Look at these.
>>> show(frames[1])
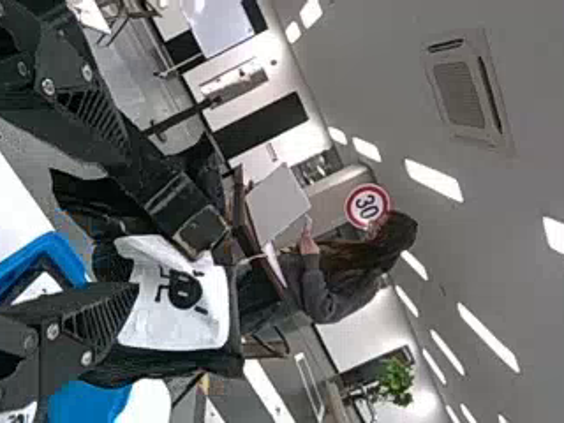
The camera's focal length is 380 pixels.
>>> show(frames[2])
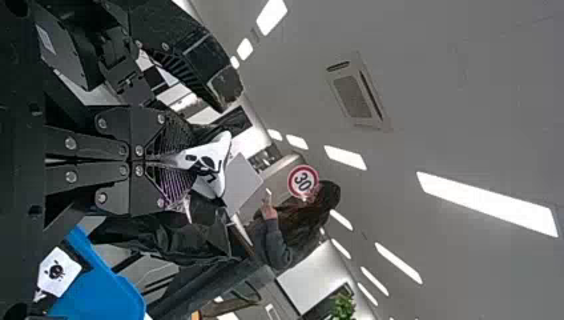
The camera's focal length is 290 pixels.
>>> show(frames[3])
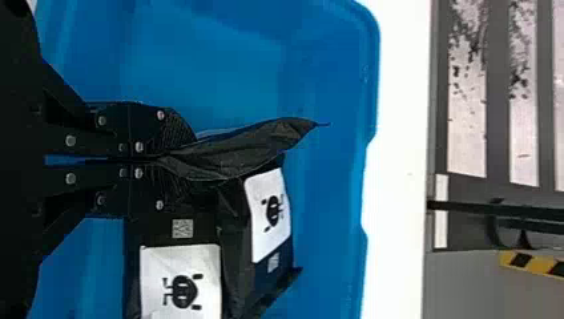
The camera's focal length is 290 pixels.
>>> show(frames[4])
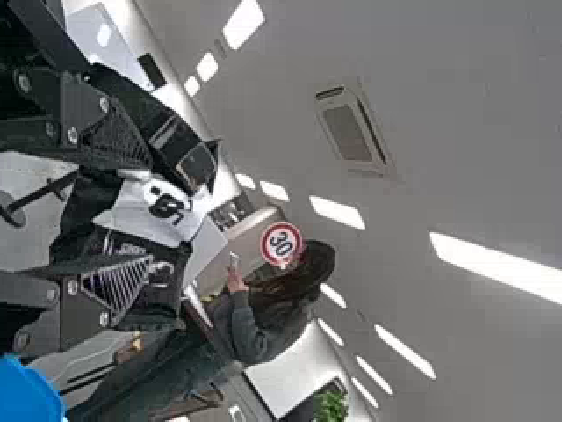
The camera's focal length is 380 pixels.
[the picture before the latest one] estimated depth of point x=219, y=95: 0.3 metres
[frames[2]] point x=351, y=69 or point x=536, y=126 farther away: point x=351, y=69
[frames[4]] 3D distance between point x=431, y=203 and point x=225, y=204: 5.8 metres
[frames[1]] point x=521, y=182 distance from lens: 3.0 metres
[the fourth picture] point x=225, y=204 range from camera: 8.3 metres
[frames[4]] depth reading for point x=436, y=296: 3.7 metres
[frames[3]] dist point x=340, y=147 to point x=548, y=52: 3.2 metres
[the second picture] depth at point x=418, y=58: 2.3 metres
